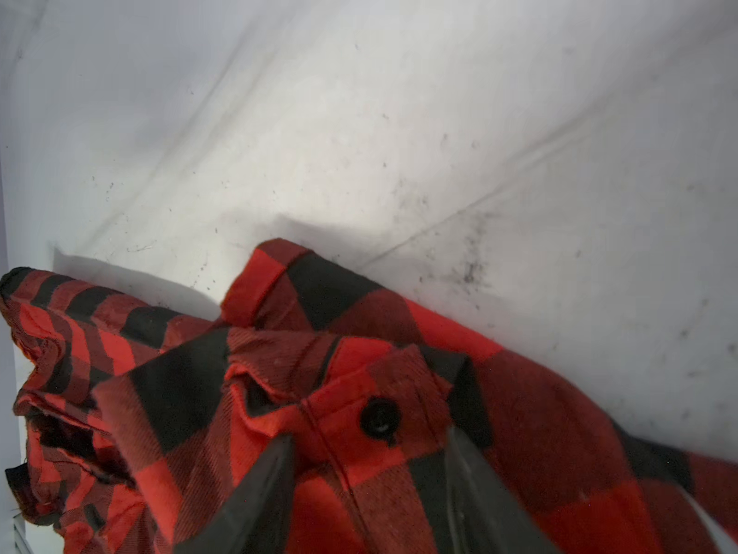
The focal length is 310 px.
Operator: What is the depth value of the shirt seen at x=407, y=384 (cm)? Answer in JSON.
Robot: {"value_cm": 9.6}
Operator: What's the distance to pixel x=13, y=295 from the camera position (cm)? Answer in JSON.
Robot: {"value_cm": 27.8}
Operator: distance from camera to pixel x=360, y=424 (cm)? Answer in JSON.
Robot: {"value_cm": 9.5}
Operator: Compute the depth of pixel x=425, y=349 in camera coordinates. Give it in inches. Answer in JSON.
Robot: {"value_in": 4.0}
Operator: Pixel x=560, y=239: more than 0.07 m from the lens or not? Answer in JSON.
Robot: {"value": true}
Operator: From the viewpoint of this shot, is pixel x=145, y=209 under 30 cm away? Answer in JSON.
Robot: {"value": true}
